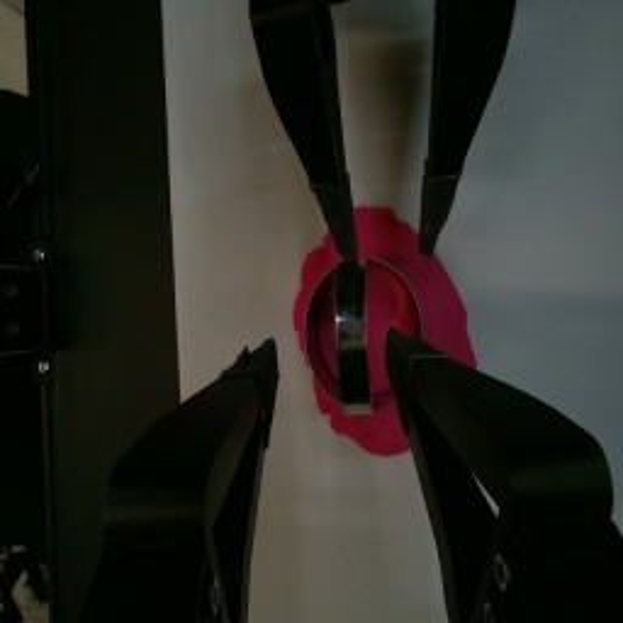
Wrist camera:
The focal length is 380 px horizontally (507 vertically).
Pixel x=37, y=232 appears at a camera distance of 25.8 centimetres.
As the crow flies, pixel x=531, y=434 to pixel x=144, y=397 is 22.7 centimetres.
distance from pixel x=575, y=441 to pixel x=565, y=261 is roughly 14.1 centimetres
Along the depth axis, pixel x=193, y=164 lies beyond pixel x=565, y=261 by 4.5 centimetres.
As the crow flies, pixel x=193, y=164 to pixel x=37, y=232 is 12.1 centimetres.
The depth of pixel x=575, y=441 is 7.4 centimetres.
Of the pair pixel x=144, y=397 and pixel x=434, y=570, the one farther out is pixel x=144, y=397.
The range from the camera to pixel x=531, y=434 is 7.6 centimetres.
